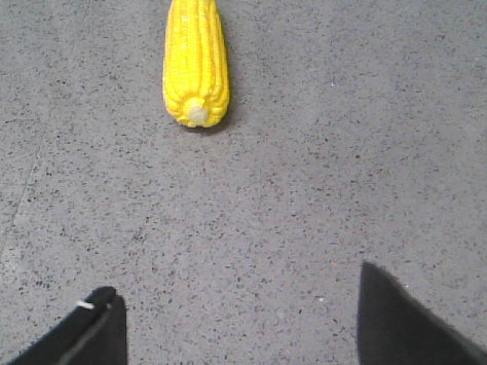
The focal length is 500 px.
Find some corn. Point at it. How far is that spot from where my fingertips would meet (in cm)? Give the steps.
Where the fingertips would meet: at (248, 320), depth: about 11.7 cm
Corn: at (195, 52), depth: about 37.8 cm
Forward = object depth - fingertip depth = 37.8 - 11.7 = 26.1 cm
Right of the fingertips: about -3.2 cm
Down from the fingertips: about -12.8 cm
Total distance = sqrt(forward^2 + right^2 + down^2) = sqrt(26.1^2 + (-3.2)^2 + (-12.8)^2) = 29.2 cm
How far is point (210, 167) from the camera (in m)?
0.37
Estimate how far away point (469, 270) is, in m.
0.32
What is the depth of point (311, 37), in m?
0.47
